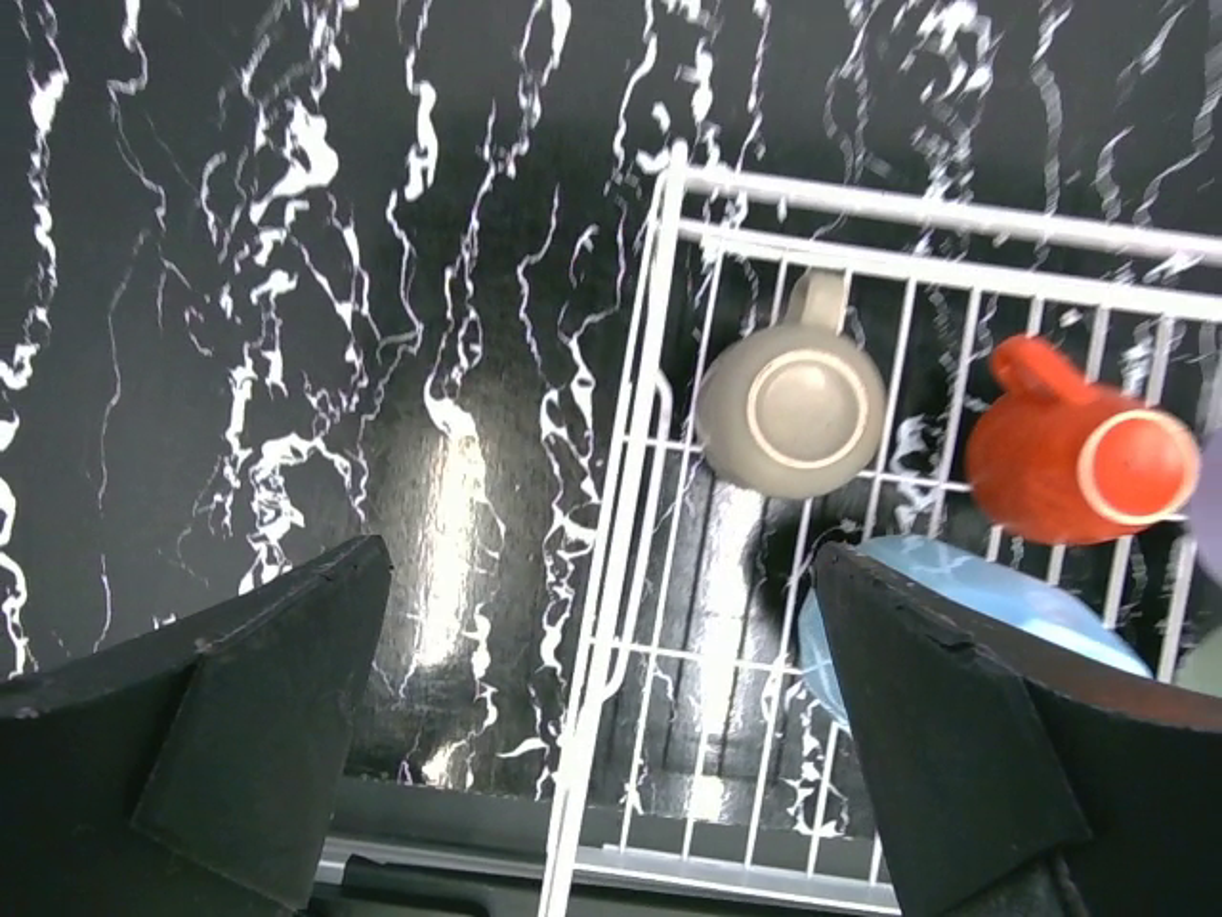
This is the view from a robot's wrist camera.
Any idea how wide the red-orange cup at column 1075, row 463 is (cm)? about 7.0 centimeters
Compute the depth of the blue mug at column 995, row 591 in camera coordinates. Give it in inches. about 8.4 inches
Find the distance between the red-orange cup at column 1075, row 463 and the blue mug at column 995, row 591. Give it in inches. about 2.6 inches
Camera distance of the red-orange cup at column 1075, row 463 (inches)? about 9.7 inches
